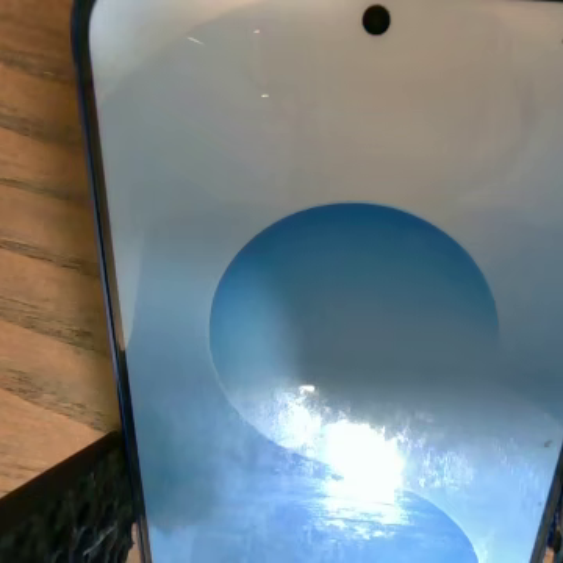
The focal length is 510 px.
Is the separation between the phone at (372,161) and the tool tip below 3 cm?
No.

